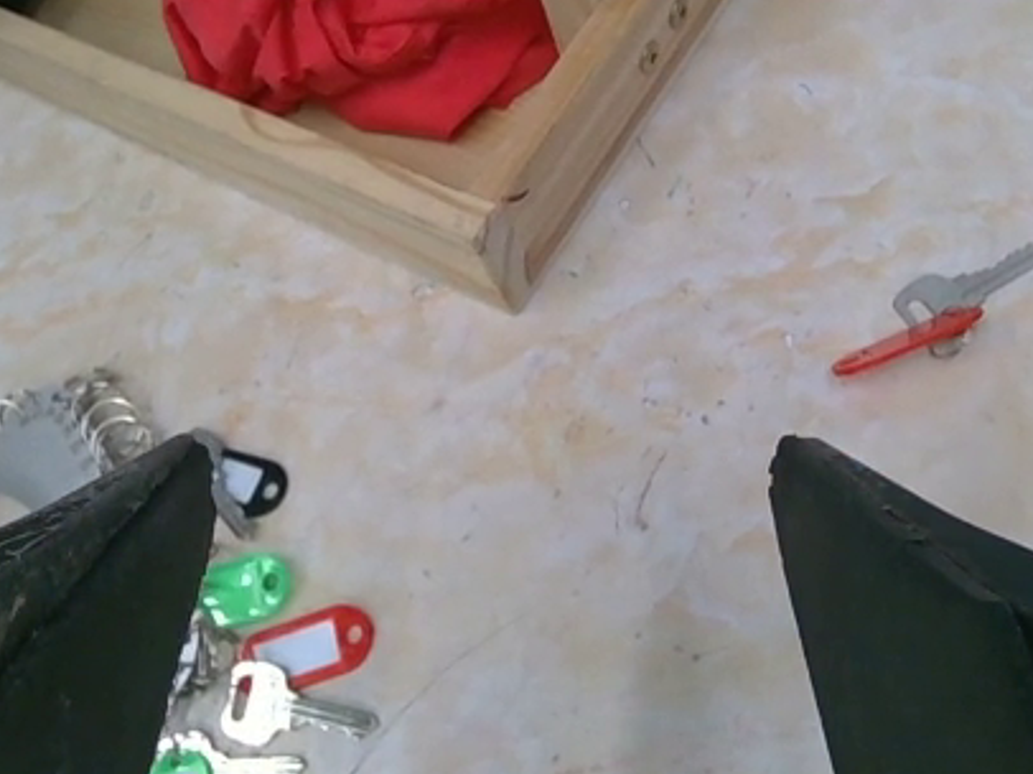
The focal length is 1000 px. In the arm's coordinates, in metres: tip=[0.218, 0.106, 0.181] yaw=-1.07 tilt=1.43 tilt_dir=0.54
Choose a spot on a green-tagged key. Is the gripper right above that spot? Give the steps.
Green-tagged key: at (245, 589)
Where the gripper would land: (669, 686)
Offset right in the image ≈ -0.142 m
Offset up in the image ≈ 0.039 m
Image right, in the arm's axes = (cos(yaw), sin(yaw)) = (cos(-1.07), sin(-1.07)) = (0.480, -0.877)
Image up, in the arm's axes = (-sin(yaw), cos(yaw)) = (0.877, 0.480)
Move = offset right * image right + offset up * image up = -0.142 * (0.480, -0.877) + 0.039 * (0.877, 0.480) = (-0.034, 0.143) m
Goal = tip + move = (0.218, 0.106) + (-0.034, 0.143) = (0.184, 0.249) m
Length of the move = sqrt((-0.034)^2 + 0.143^2) = 0.147 m
Lined up (within 0.02 m)? 0.147 >= 0.02, so no
